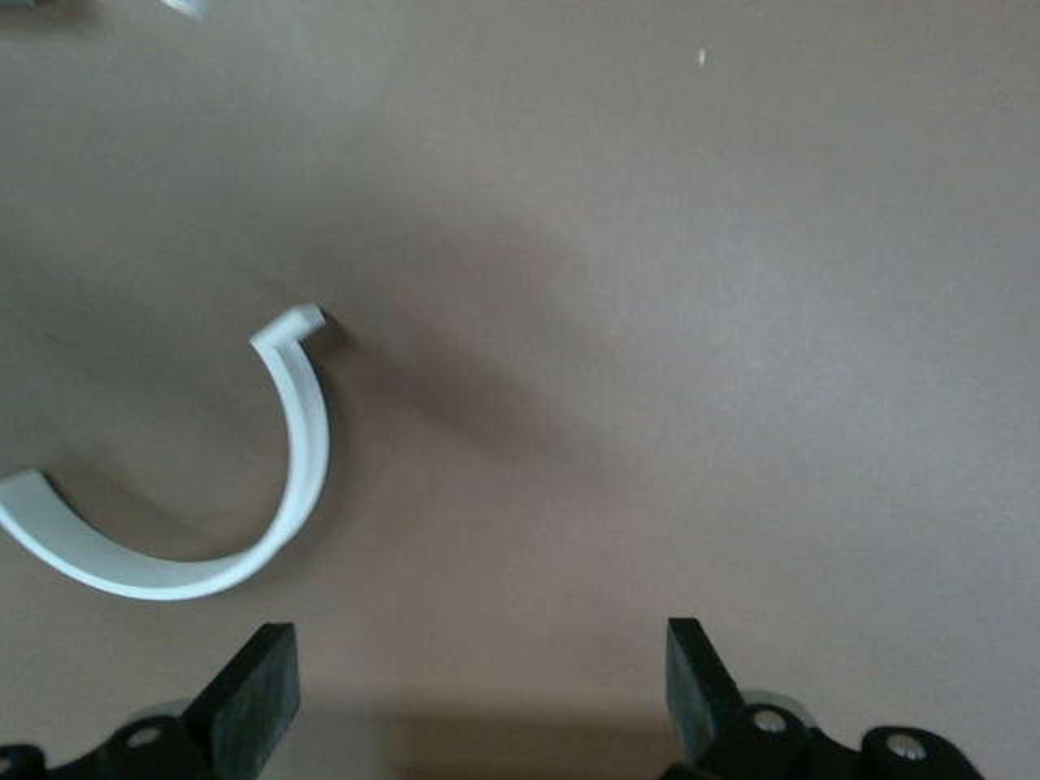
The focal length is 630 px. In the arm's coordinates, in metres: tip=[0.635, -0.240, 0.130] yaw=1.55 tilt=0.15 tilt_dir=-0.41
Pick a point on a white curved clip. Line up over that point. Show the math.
White curved clip: at (301, 463)
Where the gripper would land: (519, 465)
Error right in the picture ≈ -0.096 m
Error up in the picture ≈ 0.007 m
Picture right, in the arm's axes = (cos(yaw), sin(yaw)) = (cos(1.55), sin(1.55)) = (0.021, 1.000)
Picture up, in the arm's axes = (-sin(yaw), cos(yaw)) = (-1.000, 0.021)
Move = error right · picture right + error up · picture up = -0.096 · (0.021, 1.000) + 0.007 · (-1.000, 0.021) = (-0.009, -0.096) m
Goal = tip + move = (0.635, -0.240) + (-0.009, -0.096) = (0.626, -0.336) m
Distance to move = √((-0.009)² + (-0.096)²) = 0.096 m
Lined up already (within 0.02 m)? 0.096 ≥ 0.02, so no
